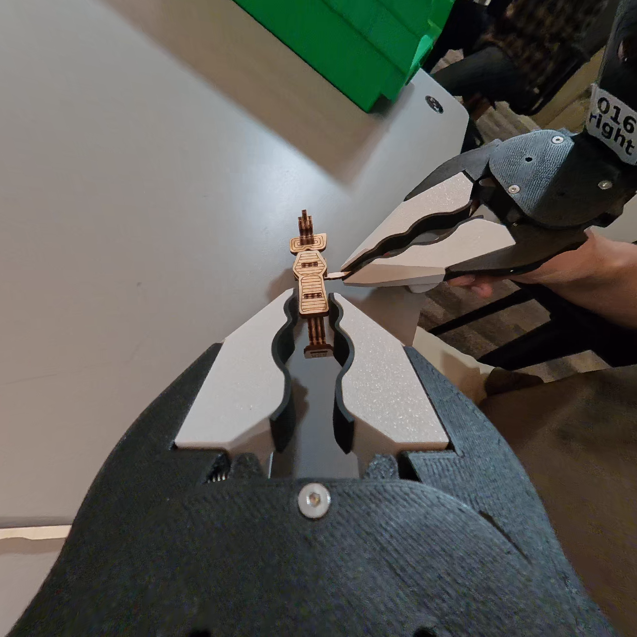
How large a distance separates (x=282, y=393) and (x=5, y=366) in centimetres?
12.9

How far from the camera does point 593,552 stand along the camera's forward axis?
163 mm

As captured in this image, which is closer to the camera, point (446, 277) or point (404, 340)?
point (446, 277)

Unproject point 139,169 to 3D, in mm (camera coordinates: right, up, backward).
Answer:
(-115, 96, -171)

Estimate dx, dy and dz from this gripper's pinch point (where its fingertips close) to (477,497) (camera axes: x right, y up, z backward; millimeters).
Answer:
(32, -51, 98)

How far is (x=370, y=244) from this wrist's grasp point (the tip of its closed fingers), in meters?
0.055

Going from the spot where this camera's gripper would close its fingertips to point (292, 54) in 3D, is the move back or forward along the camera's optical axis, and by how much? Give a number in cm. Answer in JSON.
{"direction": "forward", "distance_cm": 13.9}

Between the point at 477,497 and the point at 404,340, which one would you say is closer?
the point at 477,497

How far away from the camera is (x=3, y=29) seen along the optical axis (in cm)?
16.8

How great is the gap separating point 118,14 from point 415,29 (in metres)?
0.245

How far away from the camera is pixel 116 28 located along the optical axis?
0.205 meters

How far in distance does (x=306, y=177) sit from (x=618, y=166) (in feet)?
0.651

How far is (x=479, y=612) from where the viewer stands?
3.8cm

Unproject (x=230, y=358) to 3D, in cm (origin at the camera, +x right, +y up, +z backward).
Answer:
(-2.9, -1.3, -8.8)

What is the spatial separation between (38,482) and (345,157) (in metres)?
0.308

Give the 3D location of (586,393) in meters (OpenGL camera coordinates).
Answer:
(0.230, -0.065, -0.230)

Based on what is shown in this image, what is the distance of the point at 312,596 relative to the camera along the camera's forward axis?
0.130ft

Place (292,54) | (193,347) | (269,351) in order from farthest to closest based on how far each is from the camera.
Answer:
1. (292,54)
2. (193,347)
3. (269,351)

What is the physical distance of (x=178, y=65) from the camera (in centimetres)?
21.7

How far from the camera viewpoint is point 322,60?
28.7 centimetres

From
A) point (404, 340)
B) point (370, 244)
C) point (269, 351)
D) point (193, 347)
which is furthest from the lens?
point (404, 340)

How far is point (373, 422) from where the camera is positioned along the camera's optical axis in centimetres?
6.9

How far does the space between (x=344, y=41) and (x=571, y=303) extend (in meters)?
0.349

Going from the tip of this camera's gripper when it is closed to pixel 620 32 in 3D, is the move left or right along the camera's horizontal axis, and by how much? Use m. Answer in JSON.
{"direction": "right", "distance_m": 0.121}

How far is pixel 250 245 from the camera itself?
18.5 cm

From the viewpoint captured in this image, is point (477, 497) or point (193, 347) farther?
point (193, 347)

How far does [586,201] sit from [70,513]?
0.942 feet
